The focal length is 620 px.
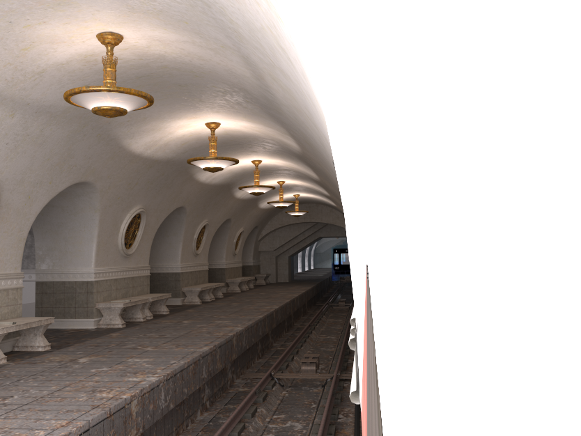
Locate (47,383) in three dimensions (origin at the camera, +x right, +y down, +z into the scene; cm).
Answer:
(-282, 191, 714)

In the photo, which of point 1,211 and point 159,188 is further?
point 159,188

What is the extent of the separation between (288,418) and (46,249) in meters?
6.46

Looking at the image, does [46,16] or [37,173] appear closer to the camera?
[46,16]

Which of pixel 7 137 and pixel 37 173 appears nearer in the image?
pixel 7 137

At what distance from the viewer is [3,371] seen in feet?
26.0

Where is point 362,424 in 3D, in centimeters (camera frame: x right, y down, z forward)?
(23, 65, 196)

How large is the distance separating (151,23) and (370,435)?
483 centimetres

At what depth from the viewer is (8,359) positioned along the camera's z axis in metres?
8.86

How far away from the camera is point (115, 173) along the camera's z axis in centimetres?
1213

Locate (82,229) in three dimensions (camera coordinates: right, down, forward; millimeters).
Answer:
(-4301, 238, 12729)

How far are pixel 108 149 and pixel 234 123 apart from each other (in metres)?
2.42

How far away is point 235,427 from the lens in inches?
338

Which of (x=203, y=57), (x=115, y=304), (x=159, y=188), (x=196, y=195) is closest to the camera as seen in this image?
(x=203, y=57)

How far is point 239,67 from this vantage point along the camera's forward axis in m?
7.20

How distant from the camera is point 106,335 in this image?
37.8ft

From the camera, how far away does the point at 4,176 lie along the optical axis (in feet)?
29.4

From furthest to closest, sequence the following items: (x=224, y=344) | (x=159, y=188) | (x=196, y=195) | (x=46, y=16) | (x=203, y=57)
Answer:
(x=196, y=195)
(x=159, y=188)
(x=224, y=344)
(x=203, y=57)
(x=46, y=16)

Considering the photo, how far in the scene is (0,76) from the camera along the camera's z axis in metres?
7.28

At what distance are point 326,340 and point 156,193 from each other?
7.19 m

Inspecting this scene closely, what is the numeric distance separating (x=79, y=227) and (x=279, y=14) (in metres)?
10.9

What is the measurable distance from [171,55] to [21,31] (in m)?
1.80

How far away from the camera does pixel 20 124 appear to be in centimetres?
846
